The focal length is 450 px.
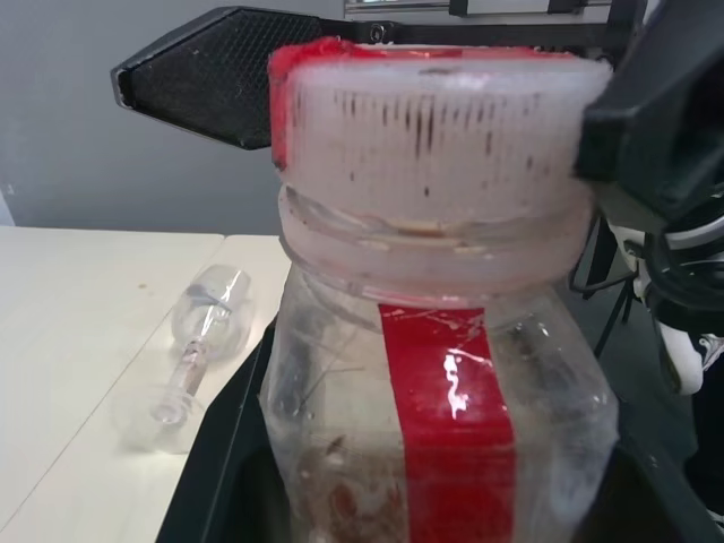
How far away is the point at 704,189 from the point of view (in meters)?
0.066

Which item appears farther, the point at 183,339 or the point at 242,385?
the point at 183,339

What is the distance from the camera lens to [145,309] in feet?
1.550

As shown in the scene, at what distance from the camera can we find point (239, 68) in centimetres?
8.5

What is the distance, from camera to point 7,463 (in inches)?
12.44

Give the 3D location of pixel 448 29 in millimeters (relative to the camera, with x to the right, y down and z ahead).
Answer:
(19, -57, 105)

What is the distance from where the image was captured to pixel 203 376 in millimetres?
387

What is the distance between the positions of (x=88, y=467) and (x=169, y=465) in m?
0.057

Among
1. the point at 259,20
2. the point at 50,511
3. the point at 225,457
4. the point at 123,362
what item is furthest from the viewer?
the point at 123,362

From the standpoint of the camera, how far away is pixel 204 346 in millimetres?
417

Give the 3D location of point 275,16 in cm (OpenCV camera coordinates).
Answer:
(-1.7, -4.8, 8.4)

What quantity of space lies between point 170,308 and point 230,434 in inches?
17.80

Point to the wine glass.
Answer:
(204, 346)

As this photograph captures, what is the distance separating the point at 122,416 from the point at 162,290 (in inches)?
7.25

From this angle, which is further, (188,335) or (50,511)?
(188,335)

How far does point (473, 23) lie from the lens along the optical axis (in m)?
0.104

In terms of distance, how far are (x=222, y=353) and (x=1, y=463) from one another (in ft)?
0.561

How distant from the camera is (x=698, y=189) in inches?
2.58
